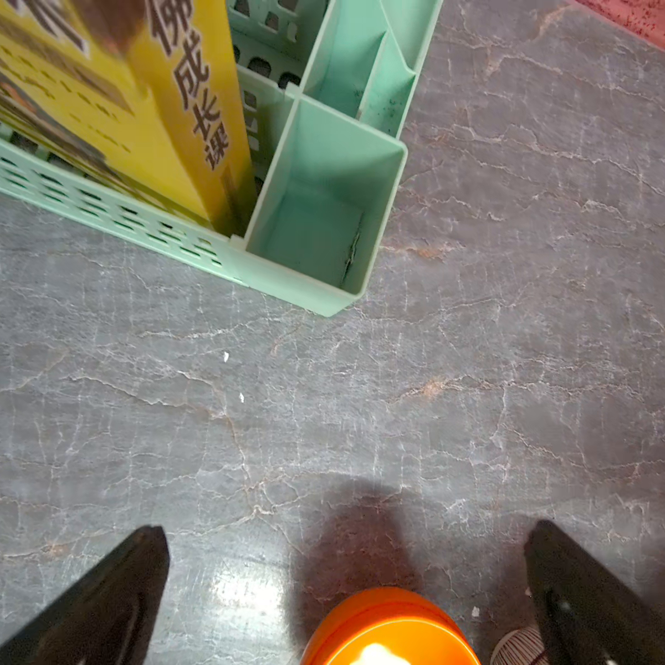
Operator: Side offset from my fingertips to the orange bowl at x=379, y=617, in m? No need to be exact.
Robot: Right 0.02 meters
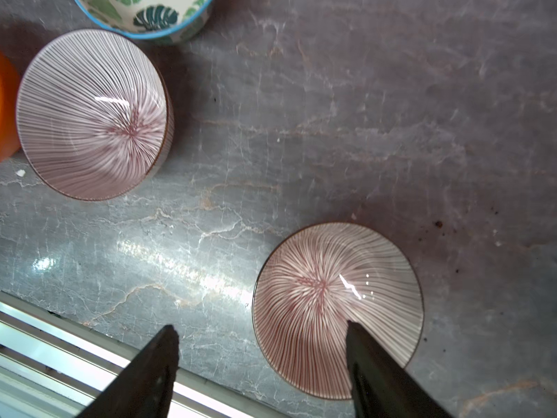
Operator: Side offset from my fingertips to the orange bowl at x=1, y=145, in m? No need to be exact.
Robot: Left 0.20 meters
